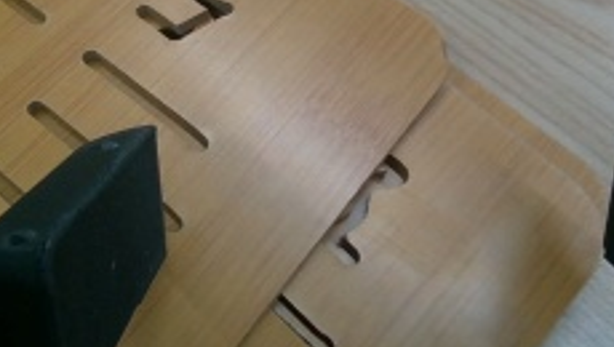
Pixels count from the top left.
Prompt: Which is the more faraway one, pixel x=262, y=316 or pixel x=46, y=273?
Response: pixel x=262, y=316

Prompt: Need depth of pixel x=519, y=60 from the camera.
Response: 134 mm

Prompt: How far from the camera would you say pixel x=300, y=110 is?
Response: 121 mm

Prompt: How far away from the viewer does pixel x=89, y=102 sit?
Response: 123 mm

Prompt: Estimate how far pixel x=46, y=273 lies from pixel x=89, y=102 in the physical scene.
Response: 69 mm

